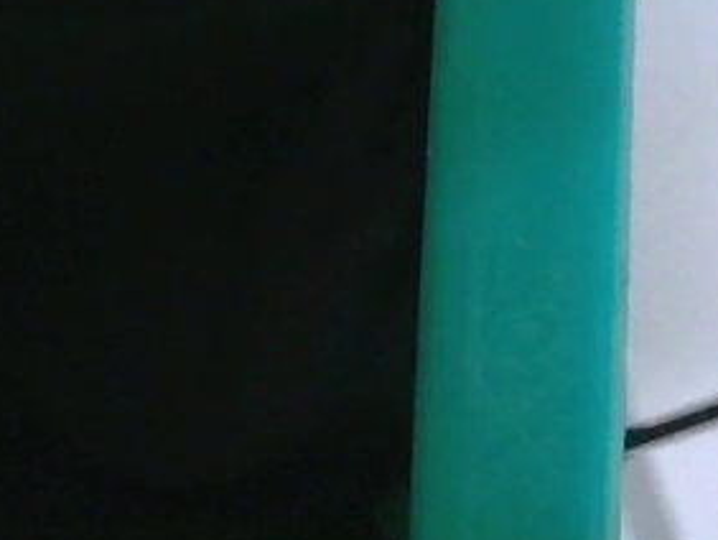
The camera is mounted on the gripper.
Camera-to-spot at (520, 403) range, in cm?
5.6 cm or so.
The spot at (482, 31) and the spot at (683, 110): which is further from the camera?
The spot at (683, 110), it's more distant.
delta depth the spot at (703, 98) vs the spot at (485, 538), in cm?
Roughly 12.3 cm farther from the camera.
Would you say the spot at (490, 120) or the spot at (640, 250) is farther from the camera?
The spot at (640, 250), by depth.
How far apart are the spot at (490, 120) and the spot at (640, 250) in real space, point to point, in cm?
Close to 12.8 cm.
